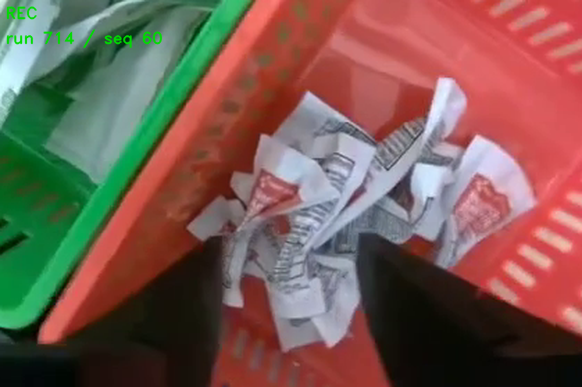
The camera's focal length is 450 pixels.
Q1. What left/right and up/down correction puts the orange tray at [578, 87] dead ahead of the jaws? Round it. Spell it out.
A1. Right three inches, up one inch

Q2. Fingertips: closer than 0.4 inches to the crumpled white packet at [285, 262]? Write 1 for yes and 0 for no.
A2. 0

